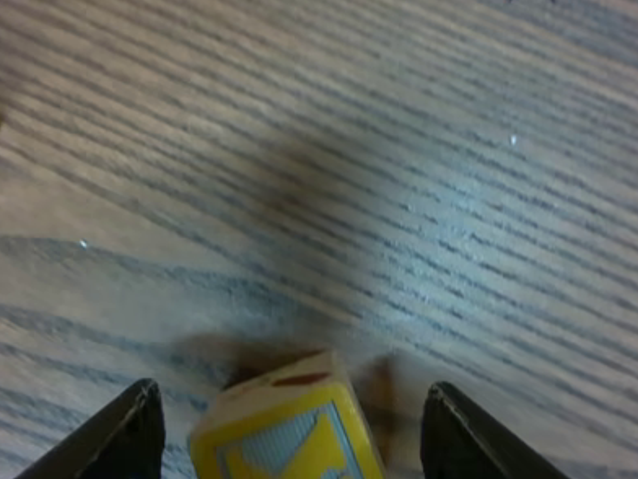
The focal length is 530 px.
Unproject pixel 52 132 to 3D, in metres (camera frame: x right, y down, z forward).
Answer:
(-0.064, -0.026, 0.123)

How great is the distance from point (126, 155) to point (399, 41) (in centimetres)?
7.0

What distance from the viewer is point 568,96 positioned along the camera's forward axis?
0.405 feet

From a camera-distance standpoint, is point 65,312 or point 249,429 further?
point 65,312

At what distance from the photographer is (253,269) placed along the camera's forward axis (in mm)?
122

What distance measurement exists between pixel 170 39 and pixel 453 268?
0.086 metres

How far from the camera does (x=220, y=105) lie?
0.123m

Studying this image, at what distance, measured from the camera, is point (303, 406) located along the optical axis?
91mm

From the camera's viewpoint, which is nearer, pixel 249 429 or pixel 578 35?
pixel 249 429

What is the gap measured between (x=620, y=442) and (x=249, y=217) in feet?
0.315

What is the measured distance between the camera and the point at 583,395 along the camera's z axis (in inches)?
4.76

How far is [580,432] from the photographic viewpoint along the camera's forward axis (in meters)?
0.121

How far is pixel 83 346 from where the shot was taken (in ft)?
0.396

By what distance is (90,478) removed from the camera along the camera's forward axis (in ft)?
0.209

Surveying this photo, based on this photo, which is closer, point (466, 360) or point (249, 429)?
point (249, 429)

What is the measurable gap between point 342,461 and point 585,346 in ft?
0.213

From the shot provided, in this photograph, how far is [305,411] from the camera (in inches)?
3.56

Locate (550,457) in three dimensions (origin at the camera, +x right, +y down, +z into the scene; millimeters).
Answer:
(51, 48, 120)

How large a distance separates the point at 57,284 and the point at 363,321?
0.072 meters

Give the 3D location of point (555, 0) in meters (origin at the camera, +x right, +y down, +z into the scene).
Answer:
(0.056, -0.056, 0.125)

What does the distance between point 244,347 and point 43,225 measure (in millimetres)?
56
